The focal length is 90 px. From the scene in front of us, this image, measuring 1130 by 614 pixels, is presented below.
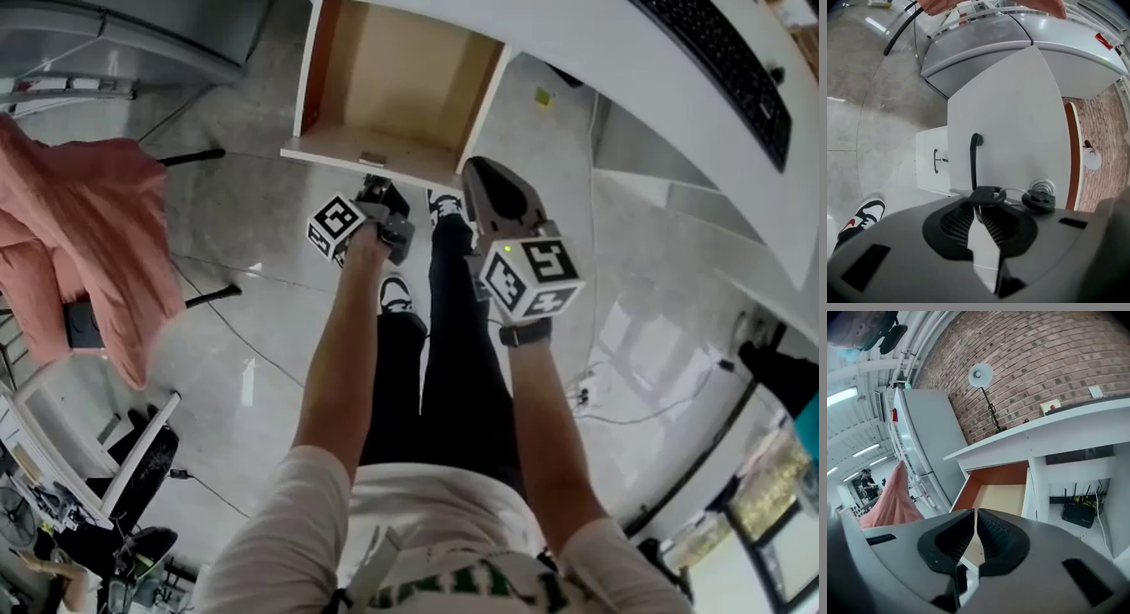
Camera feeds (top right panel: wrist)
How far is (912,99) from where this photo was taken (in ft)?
1.37

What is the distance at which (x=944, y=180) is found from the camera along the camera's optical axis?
0.39 m

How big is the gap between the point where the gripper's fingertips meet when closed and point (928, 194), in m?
0.59

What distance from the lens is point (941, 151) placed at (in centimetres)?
39.8

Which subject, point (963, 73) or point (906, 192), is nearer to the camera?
point (906, 192)

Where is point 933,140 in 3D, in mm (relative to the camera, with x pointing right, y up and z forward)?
(-227, 55, 418)

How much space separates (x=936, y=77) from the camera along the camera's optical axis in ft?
1.52

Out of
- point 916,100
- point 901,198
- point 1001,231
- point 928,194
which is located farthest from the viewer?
point 928,194

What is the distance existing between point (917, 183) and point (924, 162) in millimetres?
154

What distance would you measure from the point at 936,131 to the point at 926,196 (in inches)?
16.88

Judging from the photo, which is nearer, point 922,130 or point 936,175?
point 936,175

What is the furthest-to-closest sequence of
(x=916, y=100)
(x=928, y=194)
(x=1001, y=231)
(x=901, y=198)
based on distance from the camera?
(x=928, y=194) > (x=916, y=100) > (x=901, y=198) > (x=1001, y=231)

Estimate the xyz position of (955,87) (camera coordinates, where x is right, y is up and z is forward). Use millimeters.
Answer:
(-175, 496, 589)

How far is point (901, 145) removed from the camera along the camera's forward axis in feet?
1.24

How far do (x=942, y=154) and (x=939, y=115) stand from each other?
17.00 inches

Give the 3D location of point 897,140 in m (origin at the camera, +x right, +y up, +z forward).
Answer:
(-0.407, 0.058, 0.357)

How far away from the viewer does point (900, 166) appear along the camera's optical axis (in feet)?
1.21

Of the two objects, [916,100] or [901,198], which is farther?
[916,100]

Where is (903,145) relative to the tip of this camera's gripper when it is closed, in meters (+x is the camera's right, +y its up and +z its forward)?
(-0.403, 0.082, 0.280)

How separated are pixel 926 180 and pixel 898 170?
15.4 cm

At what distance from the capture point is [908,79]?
35.8 cm

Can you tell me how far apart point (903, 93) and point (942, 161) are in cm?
44.2

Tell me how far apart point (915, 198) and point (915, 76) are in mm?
764

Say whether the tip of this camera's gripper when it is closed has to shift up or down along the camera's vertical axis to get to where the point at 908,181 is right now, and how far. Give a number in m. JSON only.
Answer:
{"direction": "down", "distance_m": 0.113}

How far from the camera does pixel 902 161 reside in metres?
0.38

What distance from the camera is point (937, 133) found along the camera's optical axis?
1.346ft

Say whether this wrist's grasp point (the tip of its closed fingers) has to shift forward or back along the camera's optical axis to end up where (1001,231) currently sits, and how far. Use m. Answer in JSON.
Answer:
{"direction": "back", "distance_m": 0.048}
